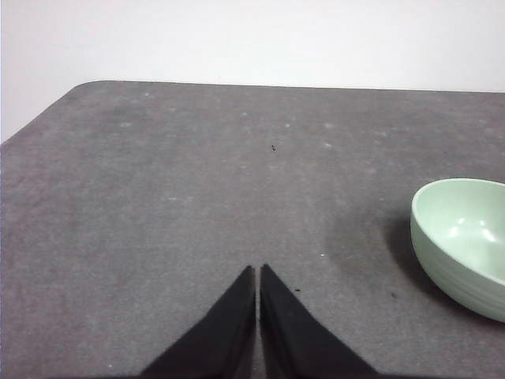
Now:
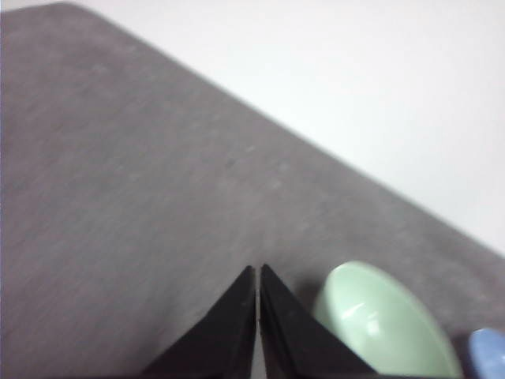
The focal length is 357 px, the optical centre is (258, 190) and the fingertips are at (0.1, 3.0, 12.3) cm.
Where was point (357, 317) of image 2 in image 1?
[465, 231]
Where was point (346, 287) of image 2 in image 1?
[438, 208]
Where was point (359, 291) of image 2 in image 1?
[455, 206]
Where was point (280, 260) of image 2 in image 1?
[360, 211]
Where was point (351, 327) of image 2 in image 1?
[463, 244]
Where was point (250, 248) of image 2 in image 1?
[324, 213]
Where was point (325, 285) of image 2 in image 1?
[410, 215]
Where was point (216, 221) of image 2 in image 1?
[280, 203]
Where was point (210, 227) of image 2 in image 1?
[276, 212]
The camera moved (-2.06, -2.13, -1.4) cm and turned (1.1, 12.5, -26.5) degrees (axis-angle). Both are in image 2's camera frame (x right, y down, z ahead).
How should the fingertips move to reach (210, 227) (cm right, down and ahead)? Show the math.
In image 1: (276, 212)
Lens distortion: small
With the camera's turn undone = (276, 212) rotated by (-1.1, -12.5, 26.5) degrees = (187, 207)
Shift in x = 187 - 210 = -23 px
Pixels from centre = 187 - 258 = -71 px
Depth = (focal length · move right - pixels from centre · move ahead) / shift = (357 · (-2.06) - (-71) · (-1.4)) / (-23) = (-735.42 - 99.4) / (-23) = -834.82 / (-23) = 36.3 cm
Right of the camera = (x - centre x) · depth / focal length = (210 - 258) · 36.3 / 357 = -4.9 cm
Down from the camera = (y - centre y) · depth / focal length = (227 - 190) · 36.3 / 357 = 3.8 cm
Offset = (right, down, depth) - fingertips = (-4.9, 3.8, 36.3) - (0.1, 3.0, 12.3) = (-5.0, 0.8, 24.0) cm
Between the fingers? no
